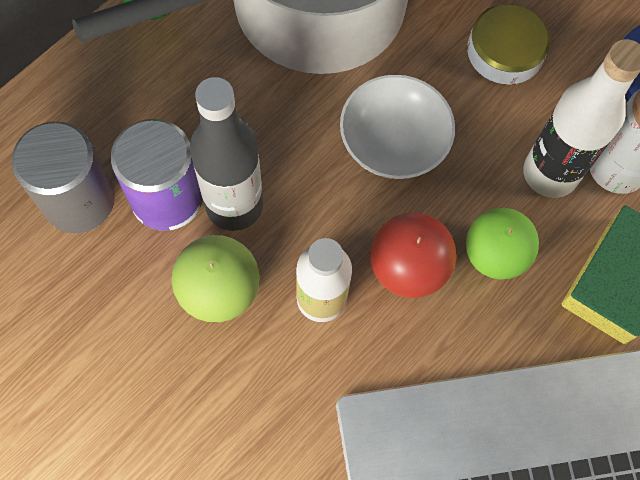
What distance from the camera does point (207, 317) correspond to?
32.56 inches

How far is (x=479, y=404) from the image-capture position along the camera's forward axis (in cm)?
84.1

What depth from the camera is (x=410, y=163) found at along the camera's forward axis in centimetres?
93.0

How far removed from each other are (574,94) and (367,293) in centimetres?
27.4

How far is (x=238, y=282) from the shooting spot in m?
0.82

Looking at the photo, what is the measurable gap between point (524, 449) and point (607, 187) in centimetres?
28.7

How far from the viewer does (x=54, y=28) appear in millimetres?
1302

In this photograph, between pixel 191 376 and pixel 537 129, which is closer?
pixel 191 376

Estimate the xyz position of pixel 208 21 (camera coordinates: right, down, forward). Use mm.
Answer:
(-124, -243, 988)

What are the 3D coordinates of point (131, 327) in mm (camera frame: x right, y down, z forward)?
(-185, 86, 870)

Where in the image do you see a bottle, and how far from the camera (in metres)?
[226,158], 0.760 metres

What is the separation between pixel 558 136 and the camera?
82.4cm

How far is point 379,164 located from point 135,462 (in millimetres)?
383

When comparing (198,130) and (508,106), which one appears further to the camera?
(508,106)

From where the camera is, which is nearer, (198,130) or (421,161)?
(198,130)

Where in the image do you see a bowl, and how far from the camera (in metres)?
(397,126), 0.946 metres

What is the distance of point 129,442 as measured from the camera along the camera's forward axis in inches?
32.80

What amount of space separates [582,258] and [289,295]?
11.85 inches

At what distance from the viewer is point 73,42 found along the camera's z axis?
0.97 metres
